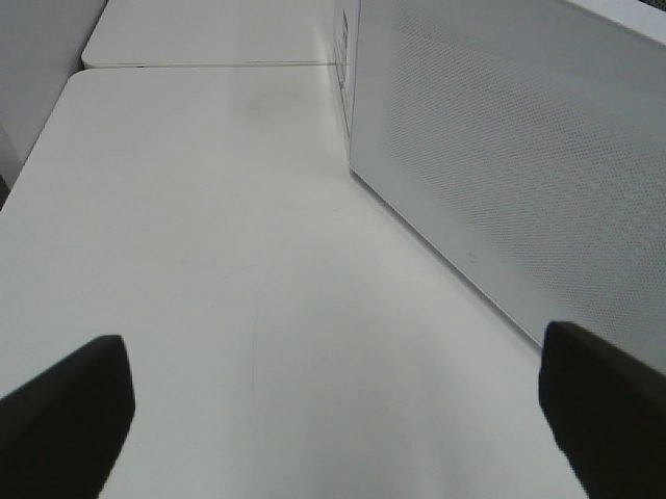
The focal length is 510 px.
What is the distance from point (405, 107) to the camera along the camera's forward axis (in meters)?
0.42

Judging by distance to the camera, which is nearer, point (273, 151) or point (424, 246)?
point (424, 246)

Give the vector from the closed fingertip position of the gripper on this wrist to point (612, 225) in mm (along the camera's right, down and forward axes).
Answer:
(164, -33, 182)

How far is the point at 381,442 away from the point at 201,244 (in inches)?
9.35

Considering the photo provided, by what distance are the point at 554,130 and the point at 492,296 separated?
16.9 centimetres

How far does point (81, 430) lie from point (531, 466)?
1.102 ft

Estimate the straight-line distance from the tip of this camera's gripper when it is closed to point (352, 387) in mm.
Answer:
281

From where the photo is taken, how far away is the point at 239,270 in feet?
1.51

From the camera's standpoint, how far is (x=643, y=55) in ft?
0.82

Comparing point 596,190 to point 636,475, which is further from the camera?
point 596,190

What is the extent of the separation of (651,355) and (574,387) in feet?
0.84

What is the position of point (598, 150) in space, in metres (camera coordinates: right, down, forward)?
(0.150, -0.043, 0.290)

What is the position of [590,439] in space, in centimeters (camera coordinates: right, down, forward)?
(5.1, 4.2, 10.1)

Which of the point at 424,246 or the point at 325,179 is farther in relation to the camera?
the point at 325,179

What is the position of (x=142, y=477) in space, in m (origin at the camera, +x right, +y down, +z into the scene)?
(-0.125, 0.166, 0.342)

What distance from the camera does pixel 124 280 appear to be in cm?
45.0

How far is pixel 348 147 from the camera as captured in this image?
577 millimetres

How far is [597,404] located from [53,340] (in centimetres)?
41.5

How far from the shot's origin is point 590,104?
0.28 metres

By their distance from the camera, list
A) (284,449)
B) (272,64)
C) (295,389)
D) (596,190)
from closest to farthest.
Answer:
(596,190)
(284,449)
(295,389)
(272,64)

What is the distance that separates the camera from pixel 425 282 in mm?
455

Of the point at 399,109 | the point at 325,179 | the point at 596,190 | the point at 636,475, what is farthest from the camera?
the point at 325,179

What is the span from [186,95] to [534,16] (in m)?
0.46

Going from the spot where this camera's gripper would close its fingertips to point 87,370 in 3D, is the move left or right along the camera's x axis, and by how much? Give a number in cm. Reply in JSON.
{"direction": "left", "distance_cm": 4.7}

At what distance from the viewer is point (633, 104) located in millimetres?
263

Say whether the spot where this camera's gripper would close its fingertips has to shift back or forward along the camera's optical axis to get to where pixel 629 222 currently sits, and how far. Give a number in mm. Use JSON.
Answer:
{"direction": "forward", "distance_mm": 172}

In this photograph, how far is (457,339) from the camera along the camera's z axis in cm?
41.6
